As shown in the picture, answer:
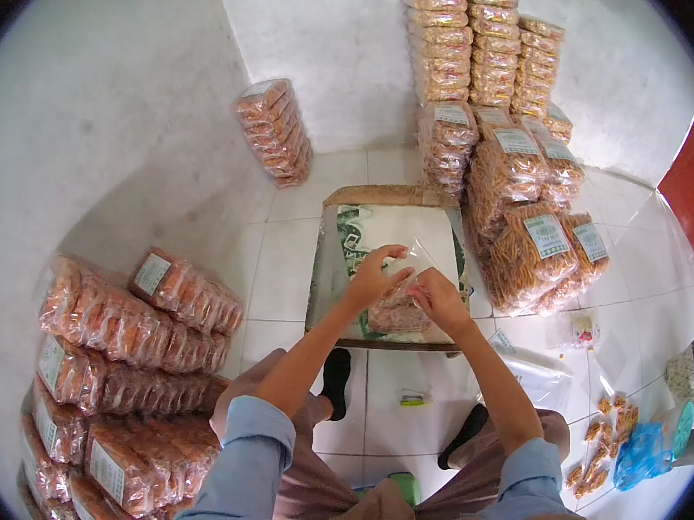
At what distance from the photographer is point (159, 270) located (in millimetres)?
525

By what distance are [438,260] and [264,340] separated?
580 millimetres

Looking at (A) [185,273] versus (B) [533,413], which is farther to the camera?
(A) [185,273]

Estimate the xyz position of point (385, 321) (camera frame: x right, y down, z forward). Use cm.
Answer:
(7.8, 12.3, 51.8)

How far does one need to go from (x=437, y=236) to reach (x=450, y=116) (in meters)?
0.345

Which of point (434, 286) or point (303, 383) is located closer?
point (303, 383)

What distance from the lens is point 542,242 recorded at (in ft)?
1.540

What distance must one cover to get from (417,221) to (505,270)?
281 mm

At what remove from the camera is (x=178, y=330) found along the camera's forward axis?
52.5 centimetres

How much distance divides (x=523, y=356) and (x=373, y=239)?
58.6 cm

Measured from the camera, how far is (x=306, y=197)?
1083mm

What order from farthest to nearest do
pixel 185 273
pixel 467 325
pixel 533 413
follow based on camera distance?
pixel 185 273 → pixel 467 325 → pixel 533 413

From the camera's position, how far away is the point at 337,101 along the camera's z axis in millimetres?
977

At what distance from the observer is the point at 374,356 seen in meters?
0.729

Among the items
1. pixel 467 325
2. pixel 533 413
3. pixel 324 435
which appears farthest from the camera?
pixel 324 435

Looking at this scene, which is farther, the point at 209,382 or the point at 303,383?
the point at 209,382

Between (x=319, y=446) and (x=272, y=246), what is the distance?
701mm

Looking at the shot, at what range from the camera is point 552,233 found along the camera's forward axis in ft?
1.536

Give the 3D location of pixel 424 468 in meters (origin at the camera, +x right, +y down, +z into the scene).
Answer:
(0.219, 0.563, 0.536)

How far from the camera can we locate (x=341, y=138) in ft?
3.659

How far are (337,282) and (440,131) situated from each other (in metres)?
0.488

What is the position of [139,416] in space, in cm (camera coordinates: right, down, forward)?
(-48.9, 36.7, 39.9)

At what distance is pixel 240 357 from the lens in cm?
77.1
